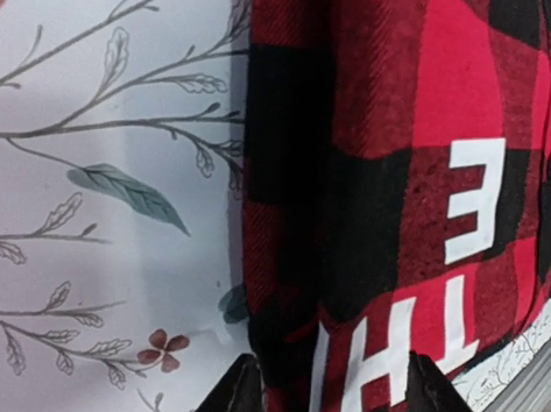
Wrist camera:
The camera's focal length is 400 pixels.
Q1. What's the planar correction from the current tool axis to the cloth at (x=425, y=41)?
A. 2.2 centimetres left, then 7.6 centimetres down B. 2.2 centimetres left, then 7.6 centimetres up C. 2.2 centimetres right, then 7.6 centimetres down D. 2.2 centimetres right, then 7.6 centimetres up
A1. D.

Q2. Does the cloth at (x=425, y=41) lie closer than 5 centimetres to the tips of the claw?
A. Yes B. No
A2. B.

